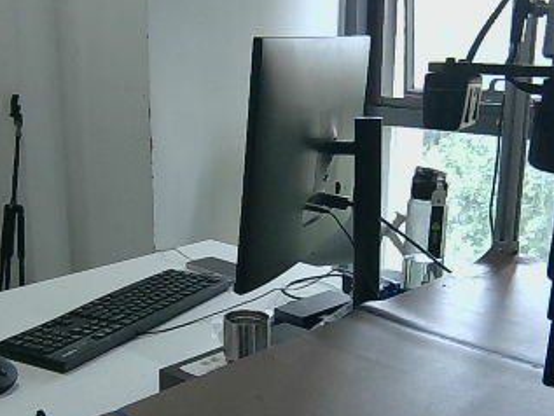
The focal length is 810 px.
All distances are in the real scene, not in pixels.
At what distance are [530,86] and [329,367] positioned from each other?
50.5 centimetres

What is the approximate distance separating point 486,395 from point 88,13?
1.87 meters

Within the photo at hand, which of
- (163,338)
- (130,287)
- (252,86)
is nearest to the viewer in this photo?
(252,86)

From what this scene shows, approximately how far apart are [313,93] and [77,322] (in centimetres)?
50.1

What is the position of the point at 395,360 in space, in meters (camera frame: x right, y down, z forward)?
(0.134, 0.173, 0.913)

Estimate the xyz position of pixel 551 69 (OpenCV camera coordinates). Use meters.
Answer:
(0.144, -0.072, 0.437)

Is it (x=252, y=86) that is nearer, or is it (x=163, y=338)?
(x=252, y=86)

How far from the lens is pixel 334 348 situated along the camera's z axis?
946 millimetres

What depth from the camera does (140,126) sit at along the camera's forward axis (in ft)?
7.61

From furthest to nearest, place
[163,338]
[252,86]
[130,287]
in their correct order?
1. [130,287]
2. [163,338]
3. [252,86]

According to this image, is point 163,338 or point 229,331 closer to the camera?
point 229,331

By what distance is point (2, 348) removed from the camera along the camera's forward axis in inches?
45.15

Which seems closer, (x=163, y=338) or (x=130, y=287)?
(x=163, y=338)

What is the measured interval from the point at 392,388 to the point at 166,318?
540mm

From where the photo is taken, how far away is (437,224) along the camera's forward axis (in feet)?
4.41

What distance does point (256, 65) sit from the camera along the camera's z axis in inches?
37.71

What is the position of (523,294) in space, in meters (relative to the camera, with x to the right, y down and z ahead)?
(0.348, 0.123, 1.155)

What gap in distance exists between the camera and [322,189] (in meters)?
1.23

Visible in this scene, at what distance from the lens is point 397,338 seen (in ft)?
3.22

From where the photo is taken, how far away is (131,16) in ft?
7.45

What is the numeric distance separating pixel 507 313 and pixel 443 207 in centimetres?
30.6

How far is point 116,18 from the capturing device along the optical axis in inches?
90.70

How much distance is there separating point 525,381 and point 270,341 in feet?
0.99
